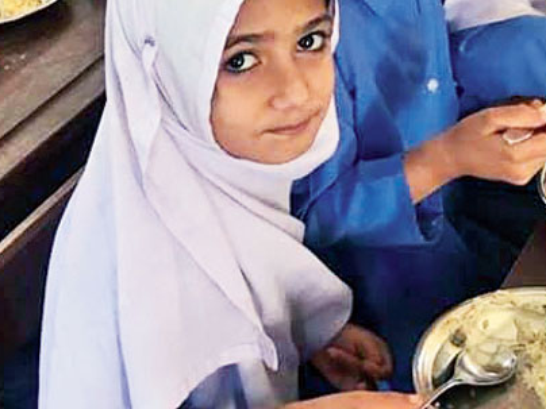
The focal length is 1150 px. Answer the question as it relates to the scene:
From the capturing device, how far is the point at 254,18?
1197mm

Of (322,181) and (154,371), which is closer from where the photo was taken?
(154,371)

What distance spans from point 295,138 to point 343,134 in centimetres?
26

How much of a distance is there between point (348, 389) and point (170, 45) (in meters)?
0.49

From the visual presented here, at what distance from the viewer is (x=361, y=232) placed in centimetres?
147

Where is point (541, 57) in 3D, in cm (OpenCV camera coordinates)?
(38, -21, 168)

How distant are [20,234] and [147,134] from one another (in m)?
0.19

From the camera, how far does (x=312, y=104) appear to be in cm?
123

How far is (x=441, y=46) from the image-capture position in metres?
1.65

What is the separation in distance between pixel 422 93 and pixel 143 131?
0.57 meters

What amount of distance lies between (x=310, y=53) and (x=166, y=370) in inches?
15.0

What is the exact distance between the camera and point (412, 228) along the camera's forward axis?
4.81 ft

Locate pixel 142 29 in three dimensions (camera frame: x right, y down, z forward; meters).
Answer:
(-0.14, -0.19, 1.21)

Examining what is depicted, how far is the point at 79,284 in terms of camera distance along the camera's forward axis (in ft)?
3.94

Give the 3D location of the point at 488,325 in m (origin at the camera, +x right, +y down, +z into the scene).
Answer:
(0.22, 0.12, 1.22)

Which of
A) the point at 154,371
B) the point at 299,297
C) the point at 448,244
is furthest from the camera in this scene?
the point at 448,244

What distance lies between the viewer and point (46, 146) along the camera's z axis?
5.05ft

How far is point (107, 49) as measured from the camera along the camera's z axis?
124cm

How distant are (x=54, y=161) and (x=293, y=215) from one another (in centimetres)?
38

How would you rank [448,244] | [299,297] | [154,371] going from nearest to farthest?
1. [154,371]
2. [299,297]
3. [448,244]

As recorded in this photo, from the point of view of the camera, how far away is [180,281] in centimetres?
122

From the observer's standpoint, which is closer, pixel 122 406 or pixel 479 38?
pixel 122 406

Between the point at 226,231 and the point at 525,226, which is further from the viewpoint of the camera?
the point at 525,226
